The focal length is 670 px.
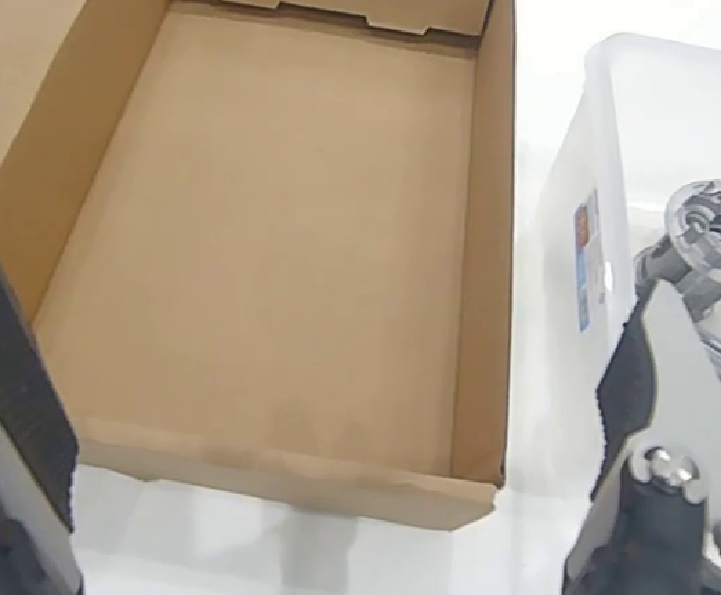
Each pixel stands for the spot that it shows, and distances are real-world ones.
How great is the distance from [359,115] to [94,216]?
0.523 feet

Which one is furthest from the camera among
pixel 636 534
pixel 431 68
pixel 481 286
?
pixel 431 68

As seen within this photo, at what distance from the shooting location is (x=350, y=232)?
13.56 inches

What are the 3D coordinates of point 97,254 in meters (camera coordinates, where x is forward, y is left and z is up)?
(0.317, 0.131, 0.021)

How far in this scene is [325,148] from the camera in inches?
14.41

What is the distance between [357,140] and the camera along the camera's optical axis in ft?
1.219

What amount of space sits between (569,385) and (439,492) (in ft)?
0.414

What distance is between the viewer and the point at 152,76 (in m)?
0.371

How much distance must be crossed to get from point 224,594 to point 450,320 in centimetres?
15.9

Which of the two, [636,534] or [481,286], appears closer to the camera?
[636,534]

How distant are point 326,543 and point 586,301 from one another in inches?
5.74

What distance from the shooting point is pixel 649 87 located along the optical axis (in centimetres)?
32.2

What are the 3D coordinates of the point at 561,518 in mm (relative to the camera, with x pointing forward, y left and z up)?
(299, -86, -95)

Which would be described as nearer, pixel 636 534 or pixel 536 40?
pixel 636 534

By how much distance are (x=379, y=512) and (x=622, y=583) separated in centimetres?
20.2

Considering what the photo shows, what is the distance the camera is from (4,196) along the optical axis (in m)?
0.266

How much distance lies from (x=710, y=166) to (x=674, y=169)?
0.017m

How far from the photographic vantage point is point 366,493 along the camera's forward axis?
24.5 cm

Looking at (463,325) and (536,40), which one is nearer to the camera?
(463,325)

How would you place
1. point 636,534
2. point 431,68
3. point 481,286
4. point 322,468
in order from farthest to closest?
point 431,68 > point 481,286 > point 322,468 > point 636,534

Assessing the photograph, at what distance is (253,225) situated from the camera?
338 millimetres

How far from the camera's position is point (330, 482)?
9.34 inches

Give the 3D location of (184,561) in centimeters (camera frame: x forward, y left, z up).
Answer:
(26.9, 7.2, -10.8)
